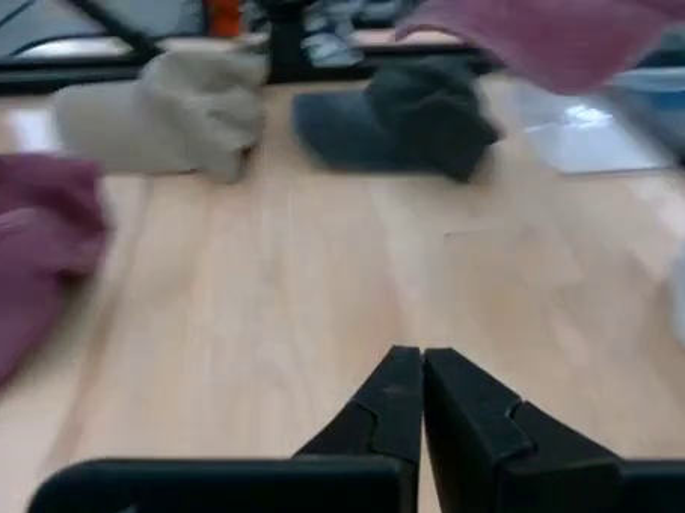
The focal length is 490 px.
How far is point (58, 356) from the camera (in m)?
0.286
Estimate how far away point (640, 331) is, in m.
0.310
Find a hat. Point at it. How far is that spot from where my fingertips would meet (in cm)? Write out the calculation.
Where the fingertips would meet: pixel (422, 361), depth ≈ 10.9 cm
Hat: pixel (175, 121), depth ≈ 41.7 cm
Forward = object depth - fingertip depth = 41.7 - 10.9 = 30.8 cm
Right of the fingertips ≈ -18.0 cm
Down from the fingertips ≈ -15.2 cm
Straight-line distance = √(forward² + right² + down²) = √(30.8² + (-18.0)² + (-15.2)²) = 38.8 cm
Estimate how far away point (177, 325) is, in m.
0.305
